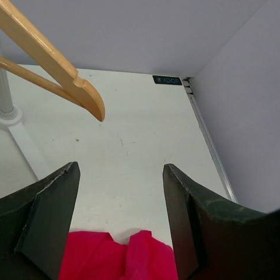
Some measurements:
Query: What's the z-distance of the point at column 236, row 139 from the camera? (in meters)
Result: About 0.697 meters.
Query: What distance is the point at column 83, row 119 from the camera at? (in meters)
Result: About 0.566 meters.
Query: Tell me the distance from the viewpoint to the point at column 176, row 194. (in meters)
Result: About 0.106 meters.
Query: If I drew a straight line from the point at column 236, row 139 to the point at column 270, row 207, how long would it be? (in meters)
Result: About 0.205 meters.
